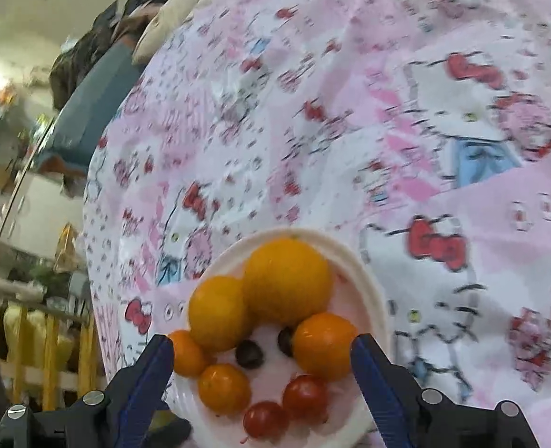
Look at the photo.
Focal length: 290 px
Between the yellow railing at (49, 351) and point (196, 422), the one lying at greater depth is the yellow railing at (49, 351).
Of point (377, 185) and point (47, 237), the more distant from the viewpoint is point (47, 237).
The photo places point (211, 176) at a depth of thirty-five centimetres.
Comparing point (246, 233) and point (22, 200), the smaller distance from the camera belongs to point (246, 233).
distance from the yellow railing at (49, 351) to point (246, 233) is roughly one hundred sixty-four centimetres
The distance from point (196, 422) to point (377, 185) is twenty-four centimetres.
